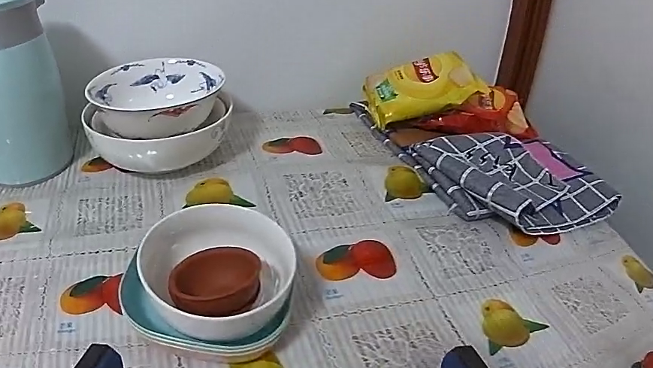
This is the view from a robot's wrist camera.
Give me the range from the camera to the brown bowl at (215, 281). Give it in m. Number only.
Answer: 0.350
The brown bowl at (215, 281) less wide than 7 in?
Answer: yes
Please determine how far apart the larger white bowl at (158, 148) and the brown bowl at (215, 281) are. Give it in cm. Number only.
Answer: 21.9
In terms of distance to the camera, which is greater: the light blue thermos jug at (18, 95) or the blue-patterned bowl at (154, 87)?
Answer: blue-patterned bowl
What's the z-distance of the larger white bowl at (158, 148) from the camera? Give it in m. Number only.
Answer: 0.503
